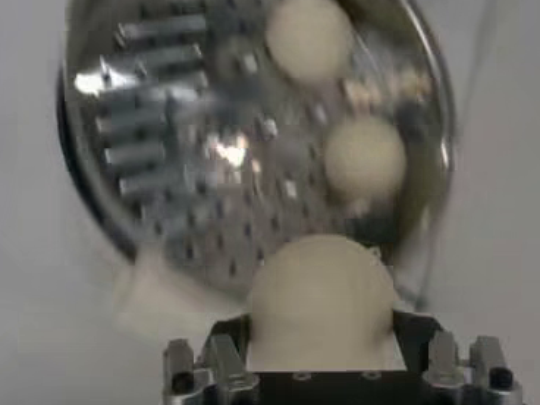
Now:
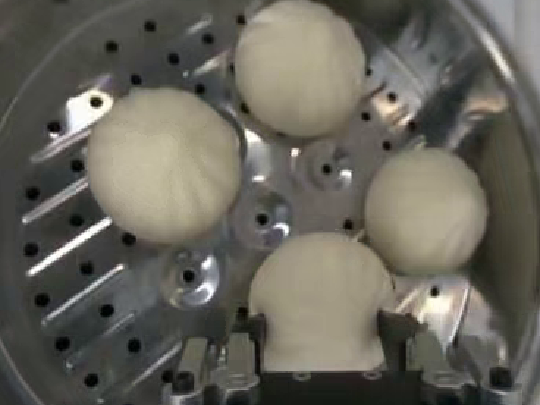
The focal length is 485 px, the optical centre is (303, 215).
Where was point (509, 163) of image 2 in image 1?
[425, 144]
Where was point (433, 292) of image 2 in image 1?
[353, 216]
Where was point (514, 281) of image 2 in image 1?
[407, 214]
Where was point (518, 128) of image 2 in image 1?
[436, 123]
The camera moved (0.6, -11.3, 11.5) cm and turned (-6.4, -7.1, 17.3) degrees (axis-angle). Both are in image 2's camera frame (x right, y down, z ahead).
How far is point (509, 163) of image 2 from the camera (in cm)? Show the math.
In image 1: (425, 144)
Lens distortion: small
Without the rotation = (425, 144) rotated by (6.4, 7.1, -17.3) degrees = (457, 39)
Shift in y = 39 - 163 = -124 px
Pixels from centre = 39 - 215 = -176 px
Depth = (focal length · move down - pixels from centre · move ahead) / shift = (485 · (-11.3) - (-176) · 11.5) / (-124) = (-5480.5 - (-2024)) / (-124) = -3456.5 / (-124) = 27.9 cm
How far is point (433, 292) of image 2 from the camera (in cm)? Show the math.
In image 1: (353, 216)
Lens distortion: small
Without the rotation = (353, 216) rotated by (6.4, 7.1, -17.3) degrees = (404, 137)
Shift in y = 137 - 292 = -155 px
Pixels from centre = 137 - 215 = -78 px
Depth = (focal length · move down - pixels from centre · move ahead) / shift = (485 · (-11.3) - (-78) · 11.5) / (-155) = (-5480.5 - (-897)) / (-155) = -4583.5 / (-155) = 29.6 cm
